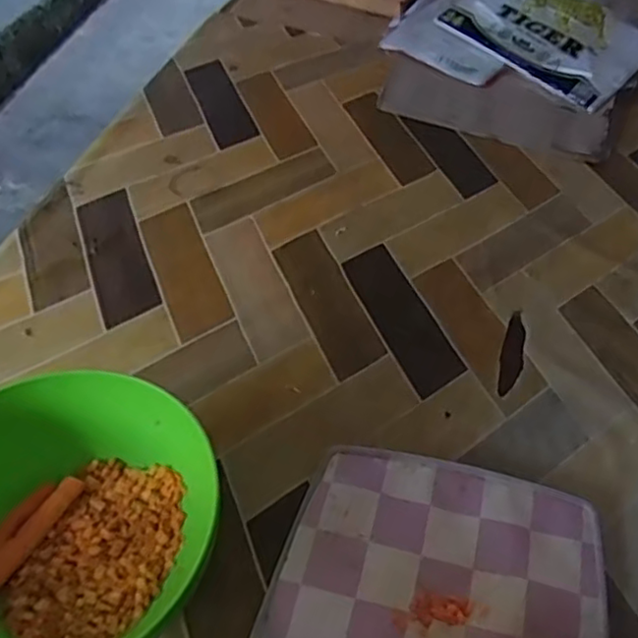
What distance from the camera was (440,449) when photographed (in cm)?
51.2

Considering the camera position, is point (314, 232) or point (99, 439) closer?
point (99, 439)

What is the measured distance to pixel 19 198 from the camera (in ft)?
6.999

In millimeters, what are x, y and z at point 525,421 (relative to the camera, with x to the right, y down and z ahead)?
(166, 82, 512)

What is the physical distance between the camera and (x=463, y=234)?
652mm

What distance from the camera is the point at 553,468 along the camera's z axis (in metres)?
0.489

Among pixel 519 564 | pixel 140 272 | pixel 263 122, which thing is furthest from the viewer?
pixel 263 122

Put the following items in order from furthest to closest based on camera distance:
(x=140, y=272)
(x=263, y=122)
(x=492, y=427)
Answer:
(x=263, y=122) > (x=140, y=272) > (x=492, y=427)

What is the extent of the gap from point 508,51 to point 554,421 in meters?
0.512

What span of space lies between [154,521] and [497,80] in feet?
2.069

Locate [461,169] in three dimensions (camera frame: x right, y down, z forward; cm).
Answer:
(15.6, -16.3, 70.6)

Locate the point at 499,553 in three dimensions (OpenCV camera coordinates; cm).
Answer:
(12.3, 15.9, 43.3)

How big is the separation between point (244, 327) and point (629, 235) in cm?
39.7

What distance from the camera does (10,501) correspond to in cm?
44.8

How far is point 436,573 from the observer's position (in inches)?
16.79

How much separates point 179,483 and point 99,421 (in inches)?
2.65

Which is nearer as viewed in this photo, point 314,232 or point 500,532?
point 500,532

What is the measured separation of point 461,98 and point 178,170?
34.6cm

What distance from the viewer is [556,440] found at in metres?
0.501

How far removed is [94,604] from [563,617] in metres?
0.295

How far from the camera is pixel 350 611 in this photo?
41.7 cm

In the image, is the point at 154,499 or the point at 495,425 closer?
the point at 154,499

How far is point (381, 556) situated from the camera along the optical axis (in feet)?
1.416
